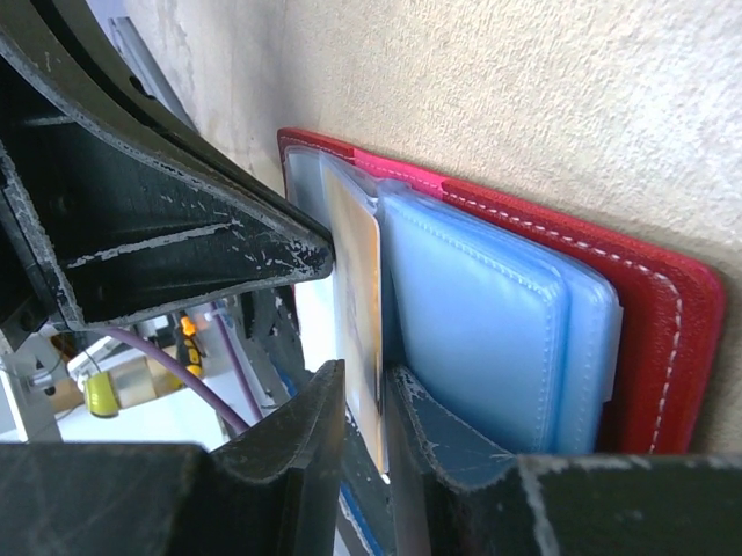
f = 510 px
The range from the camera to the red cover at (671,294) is three inches.
